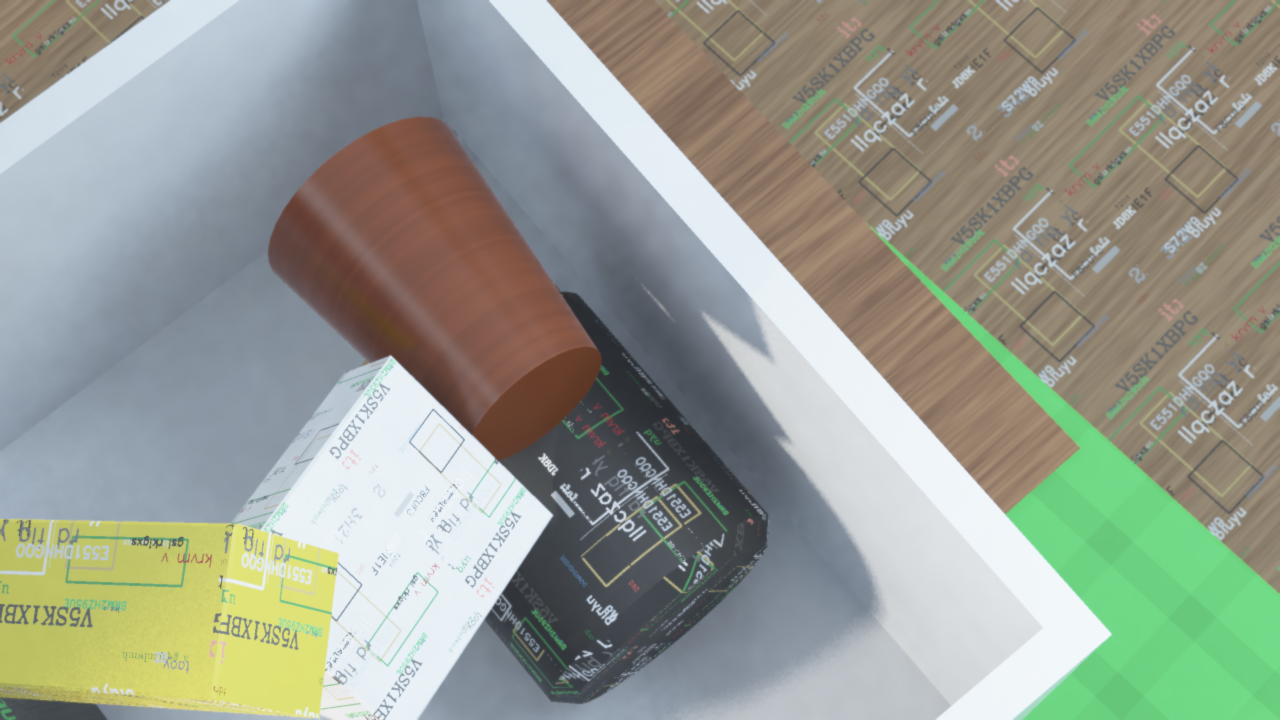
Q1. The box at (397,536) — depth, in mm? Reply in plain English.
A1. The box at (397,536) has a depth from the camera of 627 mm.

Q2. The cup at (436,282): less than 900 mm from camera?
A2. Yes

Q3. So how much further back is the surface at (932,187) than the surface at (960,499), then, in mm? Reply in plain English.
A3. Behind the surface at (960,499), at a greater camera distance, sits the surface at (932,187), by 1119 mm.

